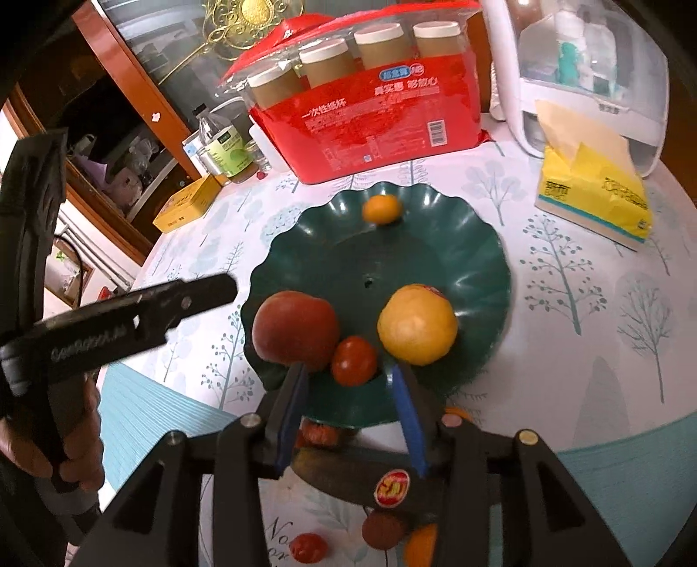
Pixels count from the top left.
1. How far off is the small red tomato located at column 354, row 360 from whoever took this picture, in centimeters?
18.0 centimeters.
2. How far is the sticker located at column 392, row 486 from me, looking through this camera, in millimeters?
126 millimeters.
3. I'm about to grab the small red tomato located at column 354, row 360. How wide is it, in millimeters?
37 millimeters.
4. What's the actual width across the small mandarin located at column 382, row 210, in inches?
1.5 inches.
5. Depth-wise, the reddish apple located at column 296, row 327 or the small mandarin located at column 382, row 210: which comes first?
The reddish apple.
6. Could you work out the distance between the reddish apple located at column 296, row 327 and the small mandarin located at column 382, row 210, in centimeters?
14.1 centimeters.
